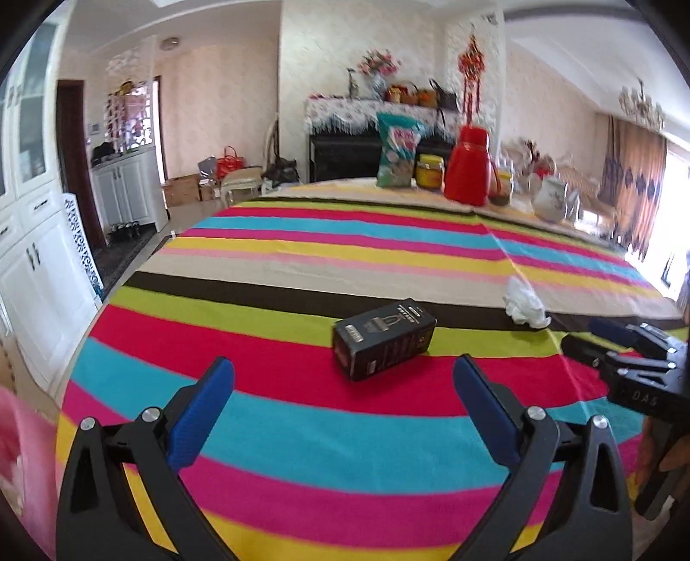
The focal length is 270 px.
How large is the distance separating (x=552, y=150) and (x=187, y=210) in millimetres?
5279

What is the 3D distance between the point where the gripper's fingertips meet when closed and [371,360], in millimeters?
77

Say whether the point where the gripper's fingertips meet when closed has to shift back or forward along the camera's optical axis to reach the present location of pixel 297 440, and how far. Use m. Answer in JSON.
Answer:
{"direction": "forward", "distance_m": 0.031}

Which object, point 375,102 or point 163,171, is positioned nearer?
point 375,102

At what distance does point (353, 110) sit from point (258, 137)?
1.89 meters

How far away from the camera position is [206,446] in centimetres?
14.6

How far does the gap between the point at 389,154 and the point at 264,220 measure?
42.2cm

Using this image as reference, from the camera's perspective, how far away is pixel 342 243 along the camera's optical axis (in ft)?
1.38

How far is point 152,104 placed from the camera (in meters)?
1.86

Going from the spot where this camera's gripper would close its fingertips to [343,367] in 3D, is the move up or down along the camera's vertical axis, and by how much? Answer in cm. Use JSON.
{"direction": "down", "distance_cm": 3.4}

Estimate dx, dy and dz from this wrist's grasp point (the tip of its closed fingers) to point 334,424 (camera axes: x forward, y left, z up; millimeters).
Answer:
(43, 6, -67)

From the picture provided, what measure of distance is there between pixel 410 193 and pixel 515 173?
9.256ft

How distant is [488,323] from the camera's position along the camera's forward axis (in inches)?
10.52

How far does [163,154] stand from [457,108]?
3.92 m

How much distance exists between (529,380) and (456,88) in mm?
2871

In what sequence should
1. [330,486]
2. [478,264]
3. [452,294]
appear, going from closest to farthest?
1. [330,486]
2. [452,294]
3. [478,264]

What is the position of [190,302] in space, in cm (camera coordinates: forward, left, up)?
(28.4, 18.5, -2.3)

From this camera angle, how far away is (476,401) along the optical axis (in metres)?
0.08

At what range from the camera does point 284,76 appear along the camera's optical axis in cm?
188.4

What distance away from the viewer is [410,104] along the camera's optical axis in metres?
2.00

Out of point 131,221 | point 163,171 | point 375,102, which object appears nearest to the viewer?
point 375,102

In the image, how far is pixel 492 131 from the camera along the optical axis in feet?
5.81

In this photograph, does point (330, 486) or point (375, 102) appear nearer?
point (330, 486)

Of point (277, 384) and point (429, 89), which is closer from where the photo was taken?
point (277, 384)

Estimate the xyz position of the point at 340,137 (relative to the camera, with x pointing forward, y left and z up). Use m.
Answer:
(2.013, 0.028, 1.243)

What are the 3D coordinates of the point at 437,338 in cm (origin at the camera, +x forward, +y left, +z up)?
(24.9, -9.3, -5.5)

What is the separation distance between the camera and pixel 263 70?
8.643 ft
